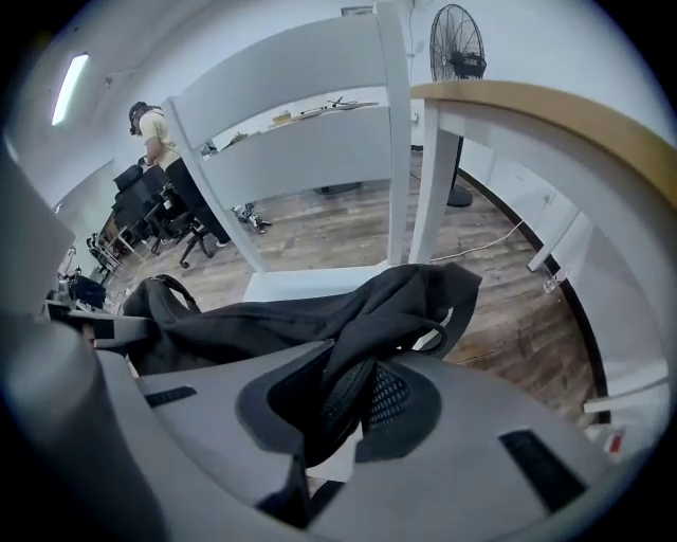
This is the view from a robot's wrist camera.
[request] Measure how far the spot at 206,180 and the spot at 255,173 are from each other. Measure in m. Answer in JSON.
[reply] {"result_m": 0.106}
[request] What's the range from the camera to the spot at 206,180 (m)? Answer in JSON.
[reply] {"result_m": 0.216}
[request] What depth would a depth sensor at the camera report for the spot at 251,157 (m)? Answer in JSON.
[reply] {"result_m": 0.195}
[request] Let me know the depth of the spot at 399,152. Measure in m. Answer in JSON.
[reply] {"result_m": 0.183}
